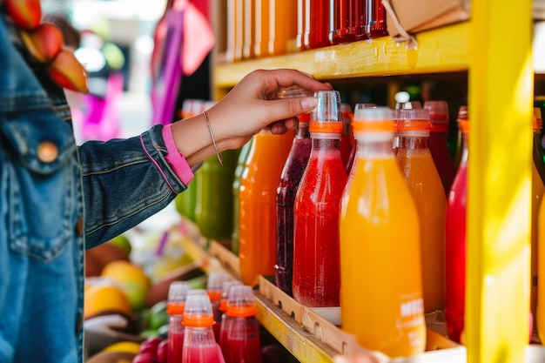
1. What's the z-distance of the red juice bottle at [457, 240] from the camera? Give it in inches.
It's about 38.0 in away.
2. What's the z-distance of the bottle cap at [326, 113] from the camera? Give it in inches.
It's about 41.7 in away.
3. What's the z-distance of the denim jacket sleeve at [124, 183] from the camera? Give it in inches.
It's about 45.5 in away.
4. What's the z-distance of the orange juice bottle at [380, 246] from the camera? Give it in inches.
It's about 36.1 in away.
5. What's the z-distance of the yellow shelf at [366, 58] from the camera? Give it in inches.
It's about 41.9 in away.
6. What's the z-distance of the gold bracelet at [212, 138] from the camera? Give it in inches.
It's about 46.7 in away.
